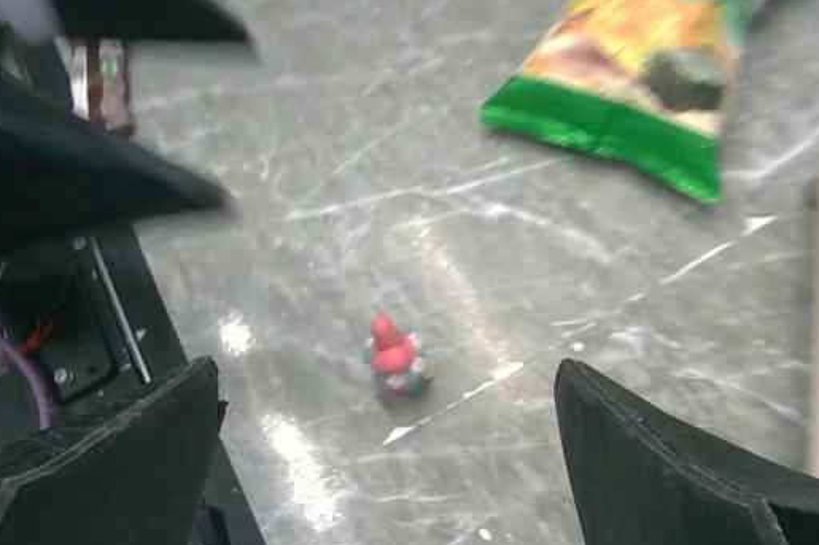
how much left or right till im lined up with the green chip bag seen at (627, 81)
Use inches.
For the green chip bag seen at (627, 81): 6.1 in to the right.

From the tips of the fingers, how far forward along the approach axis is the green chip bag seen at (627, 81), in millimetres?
Something like 309 mm.

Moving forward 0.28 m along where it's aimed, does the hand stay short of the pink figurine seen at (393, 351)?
no

